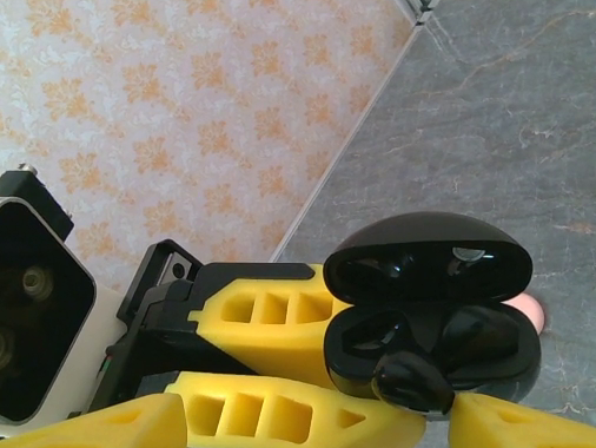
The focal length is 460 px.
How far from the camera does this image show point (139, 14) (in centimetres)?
60.2

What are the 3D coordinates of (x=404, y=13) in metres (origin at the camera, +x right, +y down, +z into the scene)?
(0.189, -0.372, 0.818)

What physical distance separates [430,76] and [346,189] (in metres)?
0.20

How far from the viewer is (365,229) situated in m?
0.11

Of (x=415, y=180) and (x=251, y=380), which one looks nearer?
(x=251, y=380)

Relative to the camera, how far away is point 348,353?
10.5 cm

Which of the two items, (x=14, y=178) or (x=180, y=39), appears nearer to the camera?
(x=14, y=178)

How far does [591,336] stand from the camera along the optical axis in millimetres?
369

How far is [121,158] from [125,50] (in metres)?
0.14

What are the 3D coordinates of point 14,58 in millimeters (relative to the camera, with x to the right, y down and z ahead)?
(-326, -191, 546)

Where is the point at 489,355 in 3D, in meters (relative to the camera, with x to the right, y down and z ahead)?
(0.042, 0.029, 0.097)

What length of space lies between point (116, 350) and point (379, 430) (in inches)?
3.35

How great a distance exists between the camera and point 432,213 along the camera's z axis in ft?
0.35

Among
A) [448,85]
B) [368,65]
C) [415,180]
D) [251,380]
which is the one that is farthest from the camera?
[368,65]

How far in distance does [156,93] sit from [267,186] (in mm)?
227

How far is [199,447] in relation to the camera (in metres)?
0.11

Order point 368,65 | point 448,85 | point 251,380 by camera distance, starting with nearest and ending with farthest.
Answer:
point 251,380 < point 448,85 < point 368,65

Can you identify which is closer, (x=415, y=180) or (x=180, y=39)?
(x=415, y=180)

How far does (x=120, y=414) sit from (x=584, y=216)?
17.93 inches

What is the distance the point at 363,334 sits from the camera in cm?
10.9

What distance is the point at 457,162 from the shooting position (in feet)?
1.83

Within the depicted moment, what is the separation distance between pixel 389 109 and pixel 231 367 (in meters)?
0.62

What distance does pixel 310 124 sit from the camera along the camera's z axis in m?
0.78
